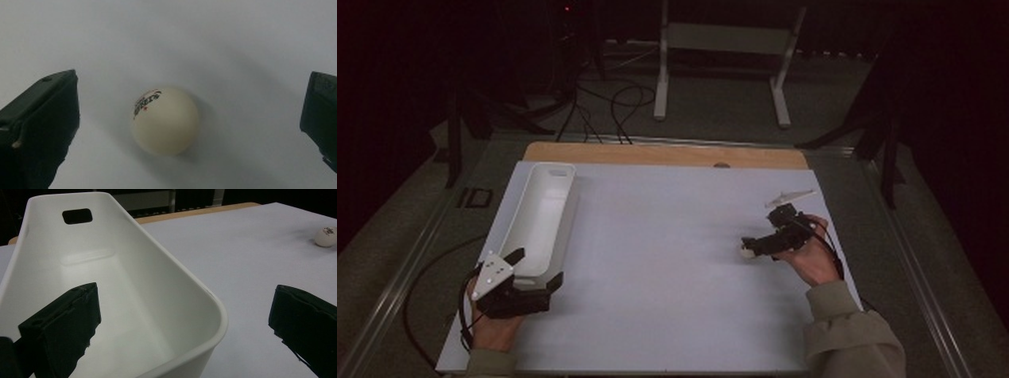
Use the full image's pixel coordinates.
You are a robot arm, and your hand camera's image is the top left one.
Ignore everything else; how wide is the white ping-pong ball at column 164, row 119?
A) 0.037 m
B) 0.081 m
A)
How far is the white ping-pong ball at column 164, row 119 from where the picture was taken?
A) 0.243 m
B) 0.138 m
B)
